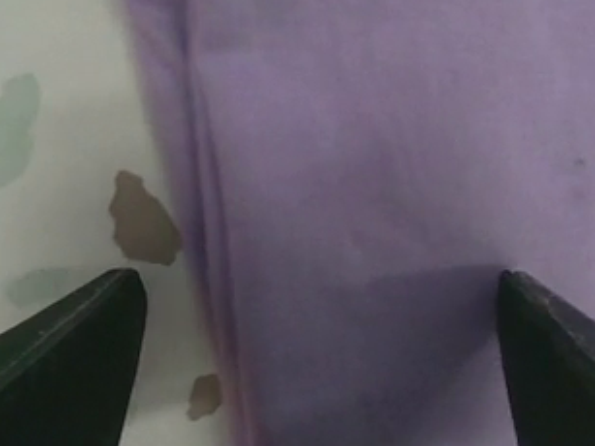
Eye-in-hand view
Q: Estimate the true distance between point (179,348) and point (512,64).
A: 9cm
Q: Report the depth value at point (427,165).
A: 14cm
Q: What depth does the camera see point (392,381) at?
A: 15cm
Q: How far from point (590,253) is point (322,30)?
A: 7cm
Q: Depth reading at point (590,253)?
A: 15cm
